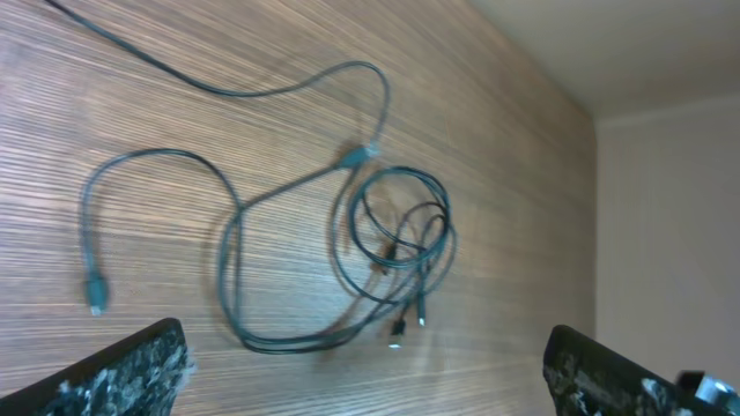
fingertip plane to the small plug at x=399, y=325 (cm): 23.7
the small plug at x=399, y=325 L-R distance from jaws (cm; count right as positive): +3.1
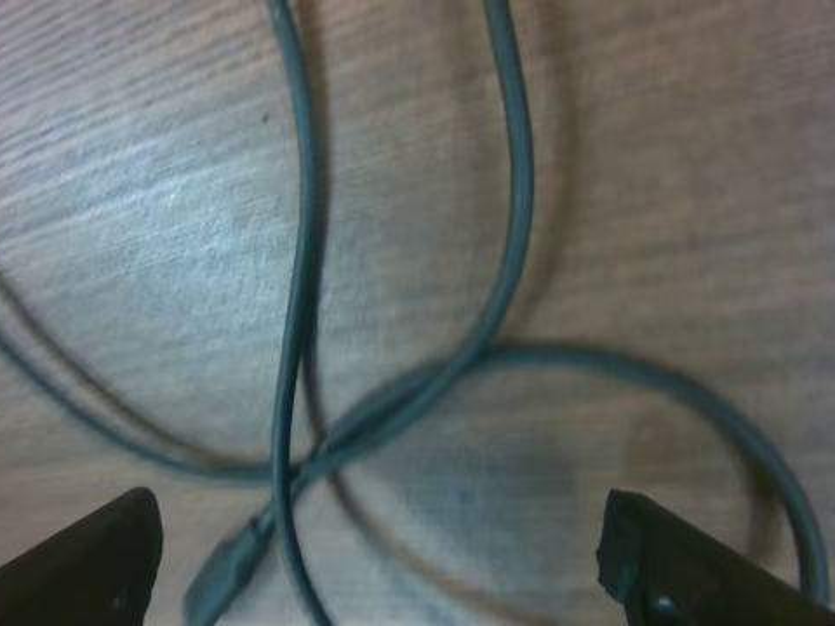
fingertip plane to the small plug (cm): 3.1
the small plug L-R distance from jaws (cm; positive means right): -4.3
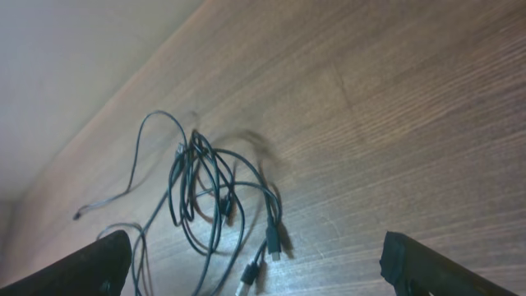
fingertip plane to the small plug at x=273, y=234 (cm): 11.9
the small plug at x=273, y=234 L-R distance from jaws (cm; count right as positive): +1.1
